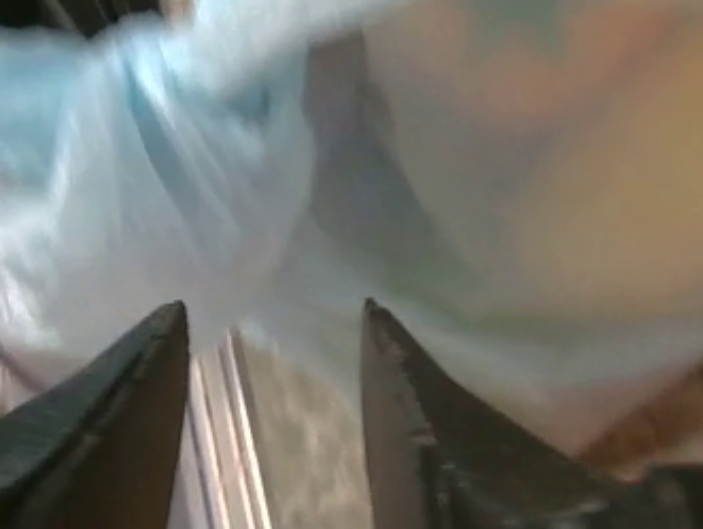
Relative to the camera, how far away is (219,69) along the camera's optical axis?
0.153 meters

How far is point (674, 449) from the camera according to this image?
0.275m

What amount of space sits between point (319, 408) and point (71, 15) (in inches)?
11.07

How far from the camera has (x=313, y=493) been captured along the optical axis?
0.439 metres

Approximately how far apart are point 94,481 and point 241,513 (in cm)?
43.2

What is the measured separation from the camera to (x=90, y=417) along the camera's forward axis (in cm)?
9.1

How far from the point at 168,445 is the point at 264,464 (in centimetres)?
36.5

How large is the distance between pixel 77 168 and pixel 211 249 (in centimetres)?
3.1

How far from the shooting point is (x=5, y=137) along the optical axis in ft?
0.540

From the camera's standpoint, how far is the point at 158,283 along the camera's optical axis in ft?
0.569

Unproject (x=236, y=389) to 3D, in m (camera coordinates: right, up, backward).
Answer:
(-0.070, -0.075, -0.508)

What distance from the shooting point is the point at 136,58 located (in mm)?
160

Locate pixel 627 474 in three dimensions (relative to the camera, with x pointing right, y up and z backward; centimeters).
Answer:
(9.2, -7.0, -28.9)

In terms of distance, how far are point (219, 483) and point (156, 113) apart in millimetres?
398

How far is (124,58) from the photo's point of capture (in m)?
0.161

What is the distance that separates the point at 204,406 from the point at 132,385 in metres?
0.452

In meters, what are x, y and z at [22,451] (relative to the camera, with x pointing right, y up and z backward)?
(-0.032, -0.018, -0.081)

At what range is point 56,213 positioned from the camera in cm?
16.3
